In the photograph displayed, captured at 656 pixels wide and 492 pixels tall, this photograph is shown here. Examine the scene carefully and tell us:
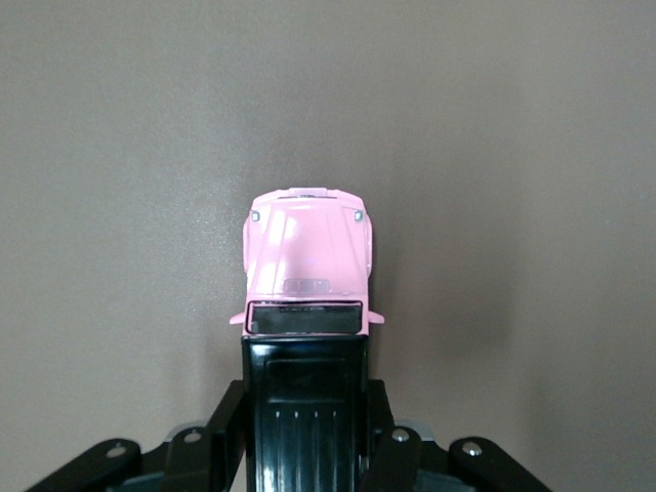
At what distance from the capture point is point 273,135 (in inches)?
6.92

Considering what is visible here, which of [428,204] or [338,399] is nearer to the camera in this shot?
[338,399]

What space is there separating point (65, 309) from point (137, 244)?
42mm

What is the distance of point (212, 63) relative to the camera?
173 millimetres

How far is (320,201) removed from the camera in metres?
0.155

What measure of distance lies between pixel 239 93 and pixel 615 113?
17.5 cm

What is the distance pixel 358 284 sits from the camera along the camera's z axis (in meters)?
0.155

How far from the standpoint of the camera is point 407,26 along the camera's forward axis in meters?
0.178

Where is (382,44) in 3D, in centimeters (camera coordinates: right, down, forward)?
(2.3, -9.3, 17.8)

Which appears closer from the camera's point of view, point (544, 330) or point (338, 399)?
point (338, 399)

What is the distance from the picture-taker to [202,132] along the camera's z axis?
0.174 m

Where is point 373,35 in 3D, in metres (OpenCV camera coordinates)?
(0.019, -0.097, 0.177)

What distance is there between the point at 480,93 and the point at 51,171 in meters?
0.193

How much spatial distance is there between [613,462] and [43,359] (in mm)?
268

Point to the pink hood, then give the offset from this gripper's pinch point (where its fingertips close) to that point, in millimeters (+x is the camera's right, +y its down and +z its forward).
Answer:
[308,251], offset (1, -62, -10)

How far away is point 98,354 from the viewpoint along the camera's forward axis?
0.174 meters

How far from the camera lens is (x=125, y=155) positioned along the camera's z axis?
0.172 metres
